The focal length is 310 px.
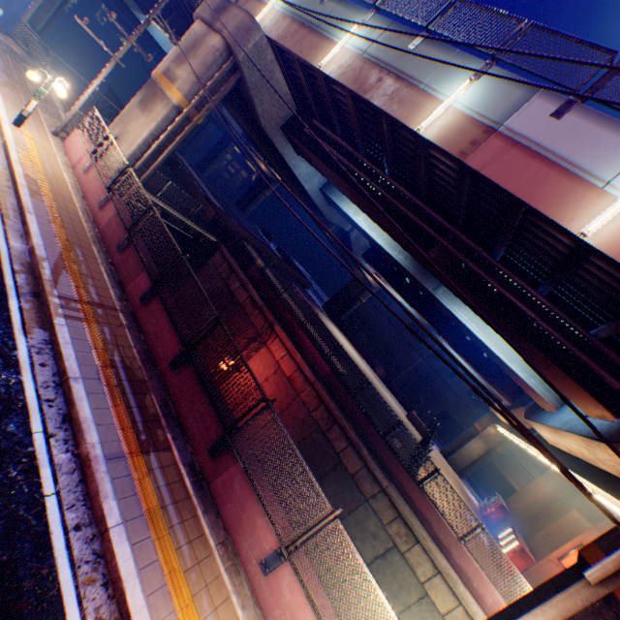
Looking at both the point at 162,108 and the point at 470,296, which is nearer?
the point at 470,296

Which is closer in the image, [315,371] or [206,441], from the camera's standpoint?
[206,441]

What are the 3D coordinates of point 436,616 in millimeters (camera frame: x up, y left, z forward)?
(-12541, -5171, 12680)

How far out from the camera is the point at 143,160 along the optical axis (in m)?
13.9

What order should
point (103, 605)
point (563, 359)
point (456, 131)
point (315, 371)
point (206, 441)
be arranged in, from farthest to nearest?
point (315, 371)
point (563, 359)
point (456, 131)
point (206, 441)
point (103, 605)

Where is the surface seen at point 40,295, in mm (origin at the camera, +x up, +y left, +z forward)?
(309, 5939, 6824)

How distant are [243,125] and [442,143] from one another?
38.7 feet

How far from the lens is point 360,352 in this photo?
39.1m

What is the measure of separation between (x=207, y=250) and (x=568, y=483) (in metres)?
31.8

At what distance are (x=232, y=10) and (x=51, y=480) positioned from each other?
17.2 metres

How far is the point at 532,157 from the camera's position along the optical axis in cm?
757

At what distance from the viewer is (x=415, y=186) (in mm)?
11977

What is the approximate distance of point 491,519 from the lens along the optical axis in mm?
25906

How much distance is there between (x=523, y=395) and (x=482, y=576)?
44.0ft

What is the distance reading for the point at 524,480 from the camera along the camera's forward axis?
38375 millimetres

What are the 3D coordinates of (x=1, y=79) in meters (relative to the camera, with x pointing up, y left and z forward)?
(9.61, 12.89, 12.95)

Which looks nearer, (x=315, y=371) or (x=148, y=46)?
(x=315, y=371)

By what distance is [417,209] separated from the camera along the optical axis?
1208 centimetres

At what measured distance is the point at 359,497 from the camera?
14.9 m

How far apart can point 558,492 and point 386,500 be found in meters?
17.6

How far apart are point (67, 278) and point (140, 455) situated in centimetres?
483

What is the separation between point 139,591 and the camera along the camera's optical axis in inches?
169

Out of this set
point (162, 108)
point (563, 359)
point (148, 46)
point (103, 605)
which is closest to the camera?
point (103, 605)
